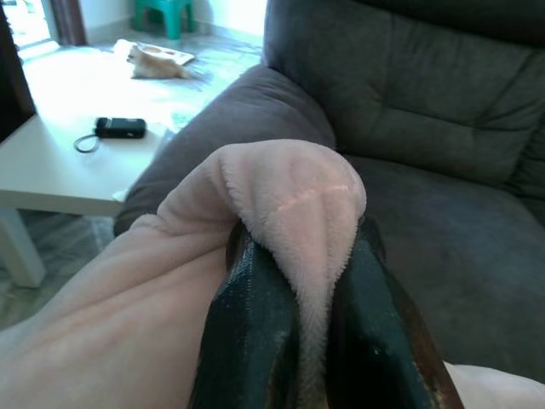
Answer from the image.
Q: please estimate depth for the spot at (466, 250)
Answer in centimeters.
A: About 56.7cm.
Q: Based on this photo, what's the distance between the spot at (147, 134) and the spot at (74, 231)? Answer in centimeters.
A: 43.7cm
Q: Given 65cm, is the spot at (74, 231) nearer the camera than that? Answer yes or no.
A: No.
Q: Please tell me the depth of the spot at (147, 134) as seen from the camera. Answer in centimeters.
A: It's roughly 91.0cm from the lens.
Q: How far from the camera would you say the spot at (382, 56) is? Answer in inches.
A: 30.1in or so.
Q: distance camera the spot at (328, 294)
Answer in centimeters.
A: About 5.9cm from the camera.
